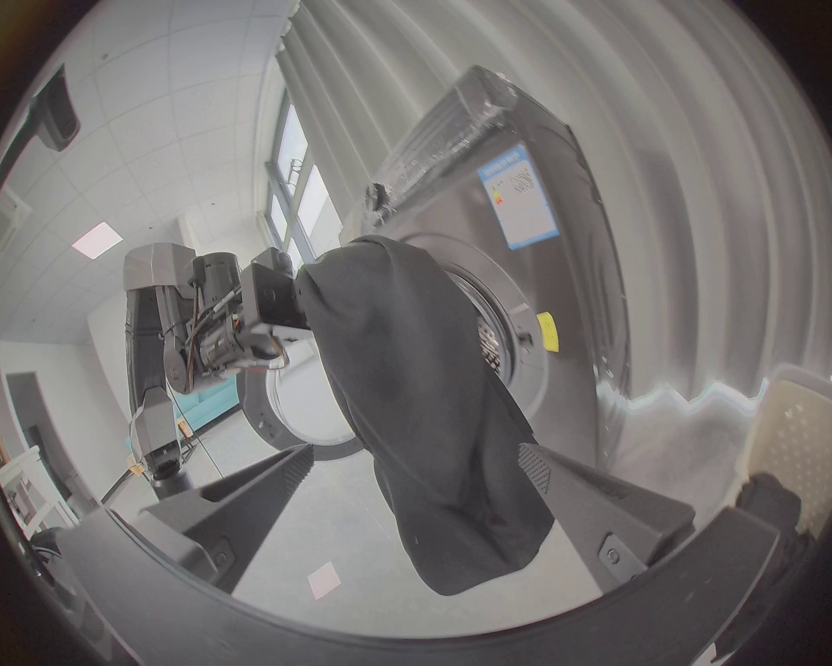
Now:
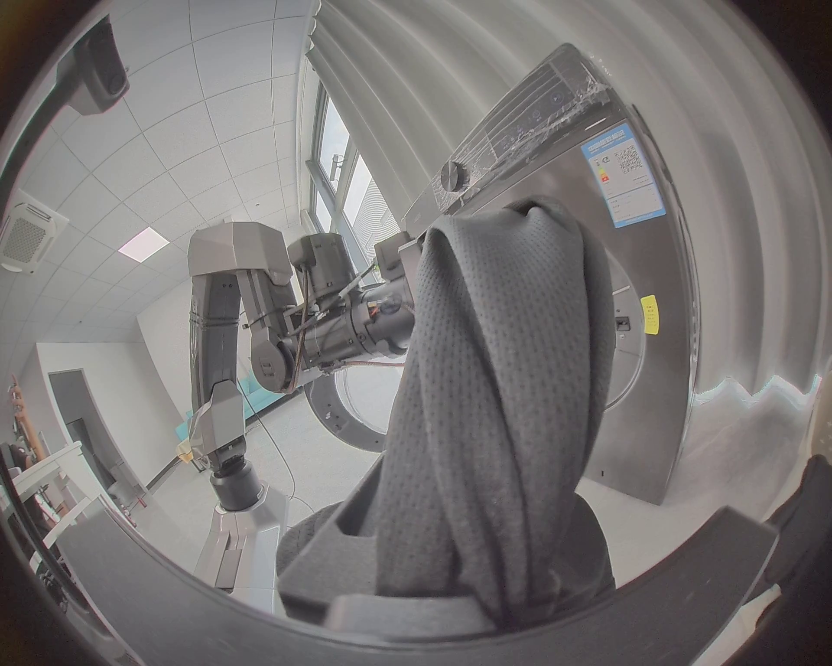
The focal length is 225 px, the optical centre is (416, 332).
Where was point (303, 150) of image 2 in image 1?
[263, 151]
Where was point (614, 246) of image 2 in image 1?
[509, 267]
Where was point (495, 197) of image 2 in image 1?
[408, 219]
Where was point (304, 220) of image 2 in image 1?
[260, 222]
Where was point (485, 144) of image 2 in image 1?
[400, 167]
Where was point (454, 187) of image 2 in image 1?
[375, 208]
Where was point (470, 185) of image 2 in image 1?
[388, 206]
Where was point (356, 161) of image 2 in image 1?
[312, 167]
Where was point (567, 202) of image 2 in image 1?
[468, 225]
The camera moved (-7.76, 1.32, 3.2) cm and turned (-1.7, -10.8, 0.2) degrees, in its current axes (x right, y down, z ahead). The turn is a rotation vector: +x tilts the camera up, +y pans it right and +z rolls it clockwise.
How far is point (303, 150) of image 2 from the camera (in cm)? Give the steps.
Same point in image 1: (263, 151)
Lens distortion: too large to triangulate
Estimated depth ~ 216.0 cm
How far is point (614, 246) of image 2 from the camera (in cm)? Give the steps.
Same point in image 1: (509, 267)
Lens distortion: too large to triangulate
Estimated depth ~ 22.0 cm
